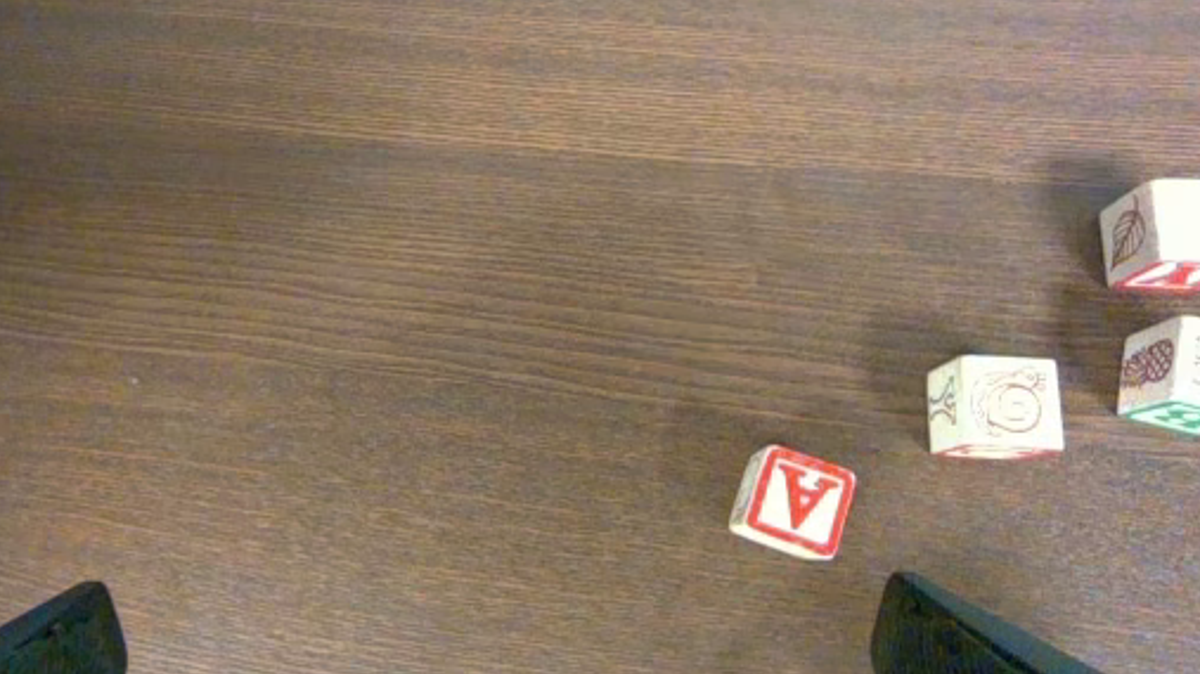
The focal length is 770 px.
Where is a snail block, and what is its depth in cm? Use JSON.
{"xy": [992, 393], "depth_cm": 25.8}
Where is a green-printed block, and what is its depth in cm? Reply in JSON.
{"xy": [1182, 417], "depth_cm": 26.3}
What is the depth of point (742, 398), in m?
0.30
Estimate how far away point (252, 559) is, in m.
0.30
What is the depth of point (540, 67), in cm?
34.8
